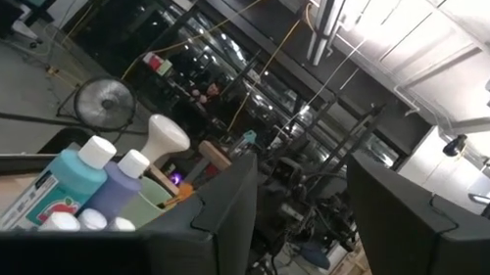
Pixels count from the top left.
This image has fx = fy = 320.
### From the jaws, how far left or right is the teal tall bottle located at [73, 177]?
left: 7.9in

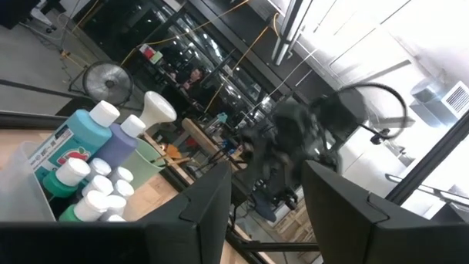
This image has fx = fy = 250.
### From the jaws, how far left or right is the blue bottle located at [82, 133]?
left: 8.0in

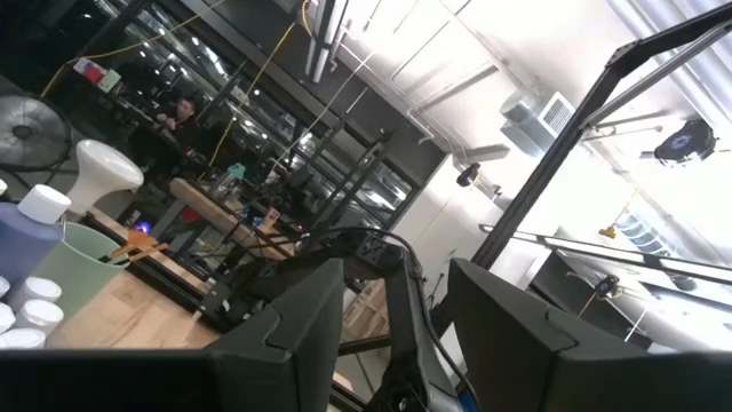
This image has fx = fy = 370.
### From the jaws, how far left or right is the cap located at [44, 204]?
left: 10.7in

